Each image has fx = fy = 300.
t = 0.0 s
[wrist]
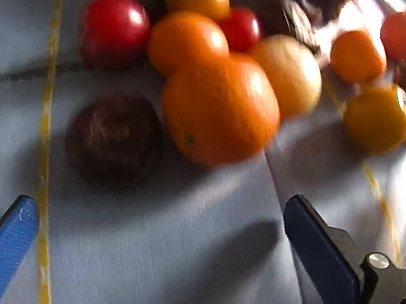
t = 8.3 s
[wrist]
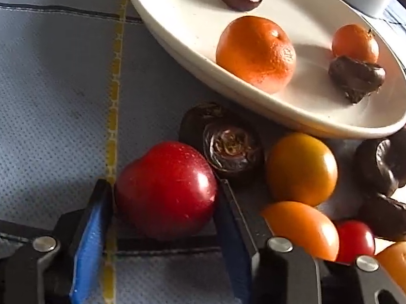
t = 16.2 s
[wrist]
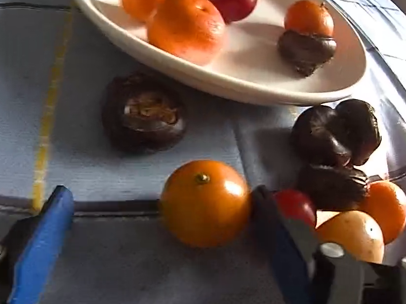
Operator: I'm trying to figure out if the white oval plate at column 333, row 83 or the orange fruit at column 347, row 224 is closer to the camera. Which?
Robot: The orange fruit.
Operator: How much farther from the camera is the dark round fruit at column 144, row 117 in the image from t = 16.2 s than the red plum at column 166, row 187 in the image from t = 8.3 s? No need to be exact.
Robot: 4cm.
